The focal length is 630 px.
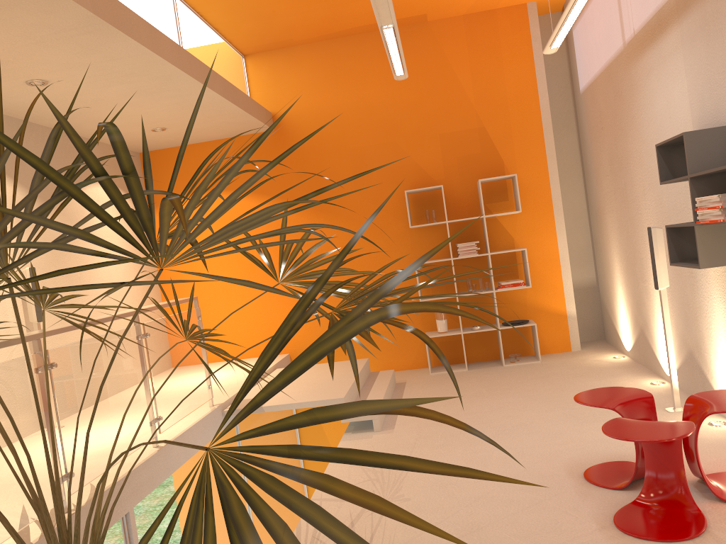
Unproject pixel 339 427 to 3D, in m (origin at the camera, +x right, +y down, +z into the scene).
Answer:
(-0.27, 1.82, 7.35)

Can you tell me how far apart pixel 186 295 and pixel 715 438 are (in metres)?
5.67

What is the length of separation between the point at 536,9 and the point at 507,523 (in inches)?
223

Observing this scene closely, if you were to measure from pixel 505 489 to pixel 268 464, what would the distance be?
2768 mm

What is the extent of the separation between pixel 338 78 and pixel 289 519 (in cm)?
487

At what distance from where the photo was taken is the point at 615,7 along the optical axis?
5.28 metres

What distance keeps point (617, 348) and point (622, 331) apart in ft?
1.12

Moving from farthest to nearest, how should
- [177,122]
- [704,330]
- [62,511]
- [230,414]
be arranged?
[177,122]
[704,330]
[62,511]
[230,414]

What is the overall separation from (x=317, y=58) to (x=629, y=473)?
18.0 feet

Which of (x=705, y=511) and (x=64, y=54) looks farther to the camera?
(x=64, y=54)

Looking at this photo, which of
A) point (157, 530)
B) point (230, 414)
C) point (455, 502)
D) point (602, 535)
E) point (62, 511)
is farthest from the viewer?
point (157, 530)

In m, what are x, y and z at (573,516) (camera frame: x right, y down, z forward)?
(1.03, 1.20, 3.07)

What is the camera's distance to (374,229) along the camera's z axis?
7.17 m

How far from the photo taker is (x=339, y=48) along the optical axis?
280 inches

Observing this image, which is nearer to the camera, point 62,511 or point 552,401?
point 62,511

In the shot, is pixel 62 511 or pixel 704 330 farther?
pixel 704 330

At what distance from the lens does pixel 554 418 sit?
4.65 m

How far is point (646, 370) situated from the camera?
5.70 metres

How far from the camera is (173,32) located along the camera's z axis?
5.28 meters

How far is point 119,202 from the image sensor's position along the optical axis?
4.39ft

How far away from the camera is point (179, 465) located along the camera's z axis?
13.9 feet

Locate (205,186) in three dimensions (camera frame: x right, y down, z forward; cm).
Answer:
(-31, -17, 125)

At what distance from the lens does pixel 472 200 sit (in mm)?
7017
